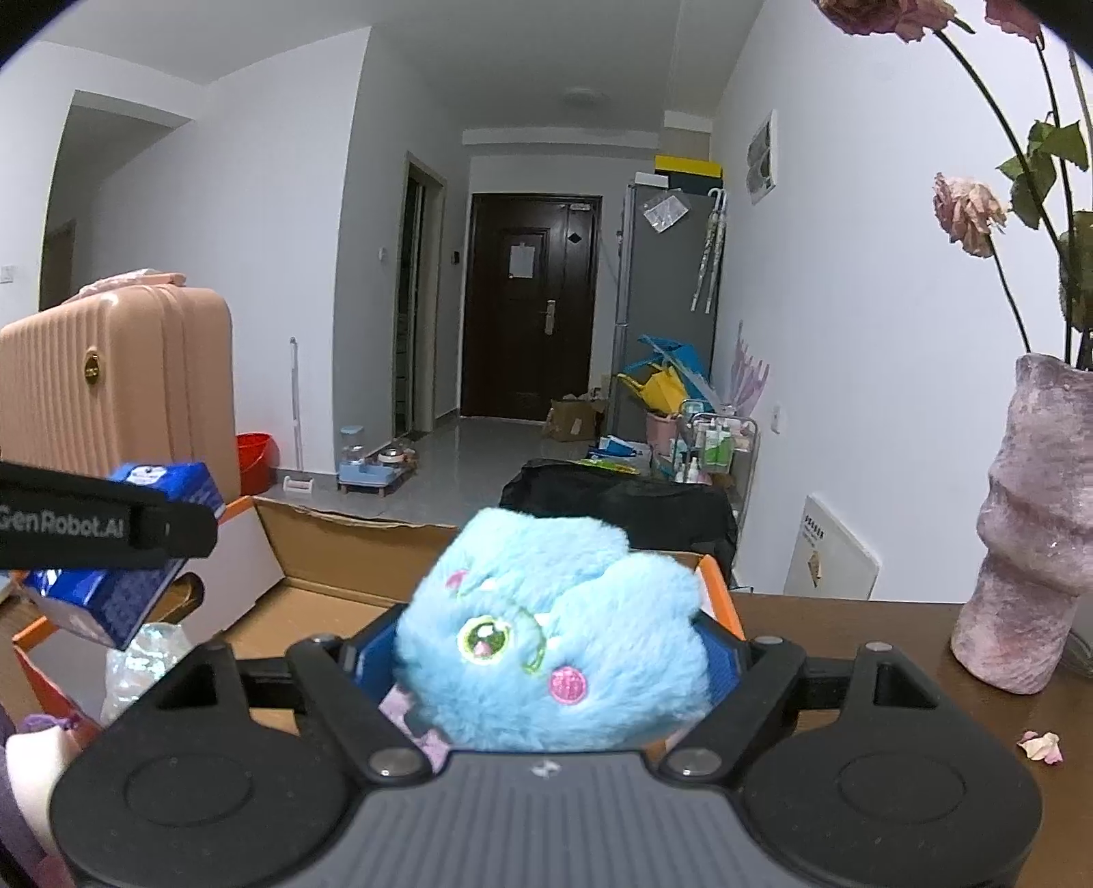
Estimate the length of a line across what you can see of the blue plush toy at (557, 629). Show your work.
True size: about 7.3 cm
Edge pixels: (395, 629), (696, 629)
Size in the image = 696 - 395 = 301 px
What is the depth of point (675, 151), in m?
2.875
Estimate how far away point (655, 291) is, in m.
2.590
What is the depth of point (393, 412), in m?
3.444
